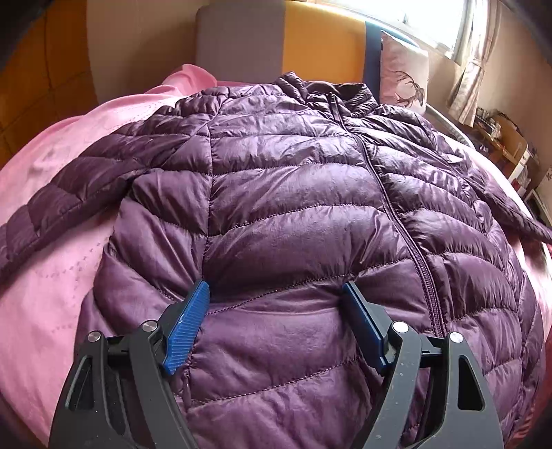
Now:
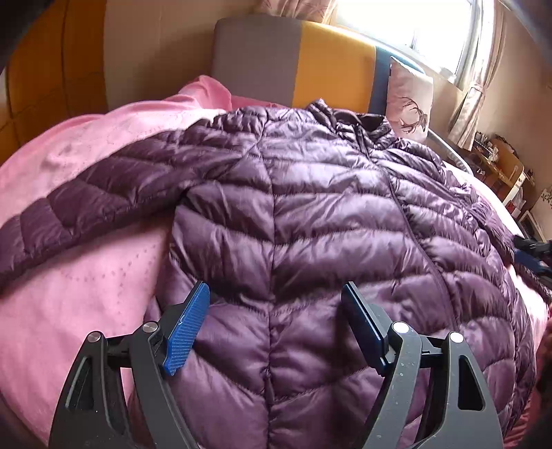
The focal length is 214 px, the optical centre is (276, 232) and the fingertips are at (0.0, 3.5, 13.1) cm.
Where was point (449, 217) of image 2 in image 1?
[440, 186]
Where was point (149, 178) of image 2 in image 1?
[99, 173]
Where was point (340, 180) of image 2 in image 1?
[298, 150]
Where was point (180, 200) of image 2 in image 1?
[127, 192]
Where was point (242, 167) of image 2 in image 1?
[185, 148]
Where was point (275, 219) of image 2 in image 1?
[211, 203]
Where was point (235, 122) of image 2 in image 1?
[192, 104]
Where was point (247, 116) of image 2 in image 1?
[205, 96]
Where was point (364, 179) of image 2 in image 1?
[329, 147]
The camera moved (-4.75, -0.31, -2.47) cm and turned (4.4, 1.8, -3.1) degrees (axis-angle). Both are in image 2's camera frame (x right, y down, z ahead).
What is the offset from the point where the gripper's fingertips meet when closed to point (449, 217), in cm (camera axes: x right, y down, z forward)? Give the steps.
Same point in image 1: (440, 186)
Lens distortion: too large to triangulate
Depth by eye: about 20.5 cm
Right of the camera: about 22.0 cm
Down from the camera: about -1.9 cm
From the fingertips = (right, down, depth) - fingertips = (22.0, -1.9, 20.5) - (0.0, 3.5, 13.1) = (22.0, -5.4, 7.4) cm
Is that point where the fingertips would close? no
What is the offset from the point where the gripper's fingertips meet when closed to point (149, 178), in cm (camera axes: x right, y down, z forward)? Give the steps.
Same point in image 1: (99, 173)
Lens distortion: too large to triangulate
Depth by eye: about 16.2 cm
Right of the camera: about -11.4 cm
Down from the camera: about -4.8 cm
From the fingertips = (right, down, depth) - fingertips = (-11.4, -4.8, 16.2) - (0.0, 3.5, 13.1) = (-11.4, -8.3, 3.1) cm
Is that point where the fingertips would close? no
